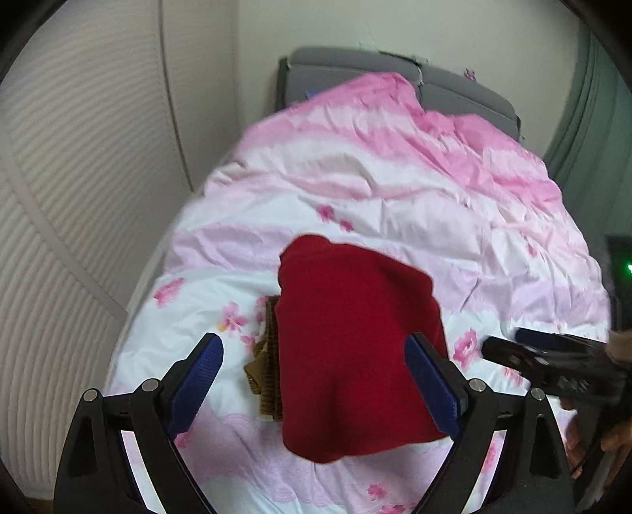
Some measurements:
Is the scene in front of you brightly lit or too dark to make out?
Brightly lit
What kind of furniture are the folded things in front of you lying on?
A bed
What's the distance between the grey headboard at [375, 66] and the folded red garment at [356, 348]? Reply in plain English.
The estimated distance from the folded red garment at [356, 348] to the grey headboard at [375, 66] is 177.6 centimetres.
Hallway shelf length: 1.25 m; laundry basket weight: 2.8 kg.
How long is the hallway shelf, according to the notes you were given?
The hallway shelf is 1.25 m long.
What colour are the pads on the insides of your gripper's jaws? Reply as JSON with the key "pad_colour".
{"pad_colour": "blue"}
Say the depth of the surface at [176, 197]. Reply in plain English.
The distance from the camera to the surface at [176, 197] is 130.2 centimetres.
How far off is the folded red garment at [356, 348] from whoever took this picture? Reply in plain English.
The camera is separated from the folded red garment at [356, 348] by 18.9 centimetres.
